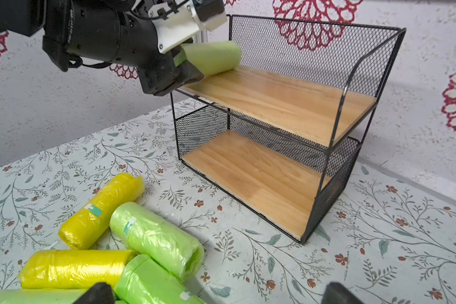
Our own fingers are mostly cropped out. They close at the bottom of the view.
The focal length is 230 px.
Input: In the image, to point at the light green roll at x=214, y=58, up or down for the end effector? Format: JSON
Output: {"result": "up"}
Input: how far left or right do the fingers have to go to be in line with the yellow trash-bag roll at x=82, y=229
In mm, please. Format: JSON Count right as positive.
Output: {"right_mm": -197}
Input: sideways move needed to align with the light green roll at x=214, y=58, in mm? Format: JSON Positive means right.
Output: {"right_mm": -9}
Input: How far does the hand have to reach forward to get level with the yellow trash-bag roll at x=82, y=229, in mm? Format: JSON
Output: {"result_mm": 193}
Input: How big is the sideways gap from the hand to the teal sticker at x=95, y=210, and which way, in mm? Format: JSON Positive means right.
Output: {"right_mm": -189}
